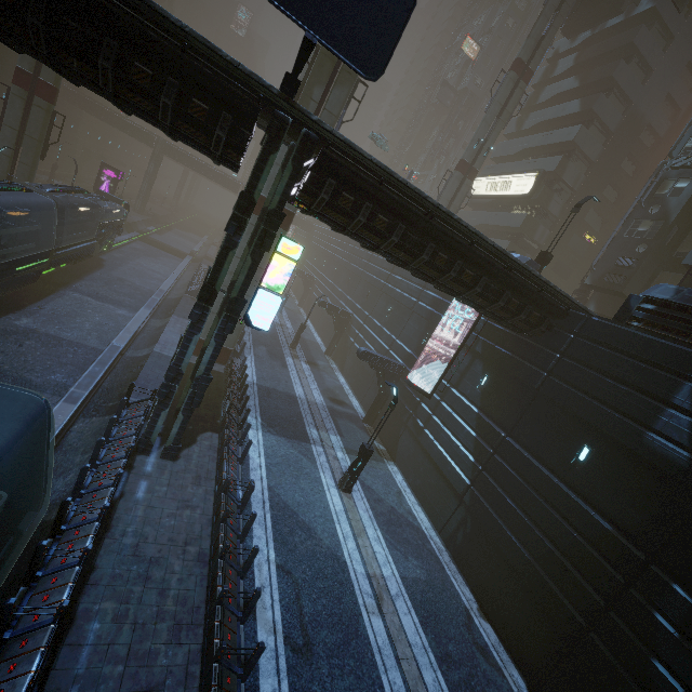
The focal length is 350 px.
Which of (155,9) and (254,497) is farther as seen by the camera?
(254,497)

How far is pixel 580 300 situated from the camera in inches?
1101

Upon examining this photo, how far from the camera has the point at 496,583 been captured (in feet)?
44.4

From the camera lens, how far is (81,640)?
7.22m

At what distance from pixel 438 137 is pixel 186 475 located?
6635 cm

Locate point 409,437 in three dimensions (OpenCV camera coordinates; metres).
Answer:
(3.82, 5.52, 20.92)

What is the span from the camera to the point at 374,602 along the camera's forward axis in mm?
11531

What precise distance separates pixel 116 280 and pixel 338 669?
30736mm

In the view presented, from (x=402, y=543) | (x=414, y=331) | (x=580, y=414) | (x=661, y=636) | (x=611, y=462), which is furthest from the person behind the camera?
(x=414, y=331)

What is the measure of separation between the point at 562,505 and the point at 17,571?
16.0 meters

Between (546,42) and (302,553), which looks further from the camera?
(546,42)

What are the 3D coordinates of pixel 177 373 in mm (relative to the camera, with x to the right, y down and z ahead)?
(-5626, 923, 11578)

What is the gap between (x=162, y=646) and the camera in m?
7.79

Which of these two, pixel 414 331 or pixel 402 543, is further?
pixel 414 331

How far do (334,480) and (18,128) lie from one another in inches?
1199

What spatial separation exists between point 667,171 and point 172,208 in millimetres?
82988

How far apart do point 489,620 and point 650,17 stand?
49977 mm

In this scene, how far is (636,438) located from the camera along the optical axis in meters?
11.2

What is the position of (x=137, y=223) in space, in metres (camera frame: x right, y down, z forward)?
(-30.21, -17.81, 50.22)

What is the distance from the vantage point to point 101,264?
30.5 m

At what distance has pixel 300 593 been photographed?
1052 cm

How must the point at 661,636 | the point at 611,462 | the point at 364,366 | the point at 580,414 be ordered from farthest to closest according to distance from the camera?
the point at 364,366
the point at 580,414
the point at 611,462
the point at 661,636

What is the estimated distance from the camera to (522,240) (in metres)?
36.5
